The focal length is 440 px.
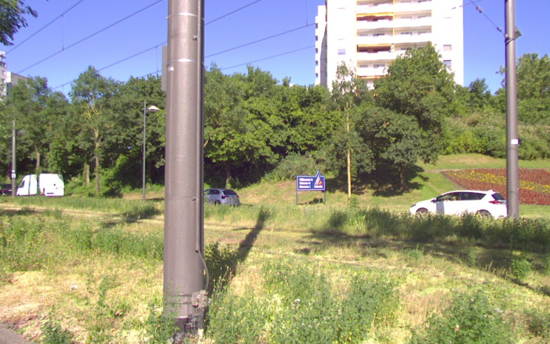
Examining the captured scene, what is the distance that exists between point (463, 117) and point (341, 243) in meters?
37.5

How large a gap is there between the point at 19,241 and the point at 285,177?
31067 mm

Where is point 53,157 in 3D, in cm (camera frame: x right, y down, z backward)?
(-2674, -167, -5299)

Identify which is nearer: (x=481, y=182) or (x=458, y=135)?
(x=481, y=182)

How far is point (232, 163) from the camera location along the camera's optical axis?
4022 centimetres

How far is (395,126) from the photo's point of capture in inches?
1096

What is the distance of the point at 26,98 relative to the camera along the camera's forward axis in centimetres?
3478

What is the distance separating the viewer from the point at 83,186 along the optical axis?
5590 centimetres

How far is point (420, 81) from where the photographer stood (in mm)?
28736

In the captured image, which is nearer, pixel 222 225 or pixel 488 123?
pixel 222 225

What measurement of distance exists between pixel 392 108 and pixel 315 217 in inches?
749

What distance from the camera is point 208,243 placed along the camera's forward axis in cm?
1019

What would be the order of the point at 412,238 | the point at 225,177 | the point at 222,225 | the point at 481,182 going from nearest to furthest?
the point at 412,238 < the point at 222,225 < the point at 481,182 < the point at 225,177

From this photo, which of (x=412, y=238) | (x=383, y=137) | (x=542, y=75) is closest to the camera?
(x=412, y=238)

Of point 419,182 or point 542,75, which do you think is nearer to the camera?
point 419,182

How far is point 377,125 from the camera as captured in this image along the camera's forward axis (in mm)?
28321

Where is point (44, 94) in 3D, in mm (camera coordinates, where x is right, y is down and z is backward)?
(-18929, -6134, -36057)

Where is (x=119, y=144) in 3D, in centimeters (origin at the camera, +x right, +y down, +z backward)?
(-1789, -313, -5032)

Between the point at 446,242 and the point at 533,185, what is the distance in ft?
86.4

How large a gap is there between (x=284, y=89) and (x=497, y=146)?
67.2ft

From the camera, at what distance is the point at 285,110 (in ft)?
134

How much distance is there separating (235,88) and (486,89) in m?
36.5

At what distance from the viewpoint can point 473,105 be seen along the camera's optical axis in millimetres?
45570
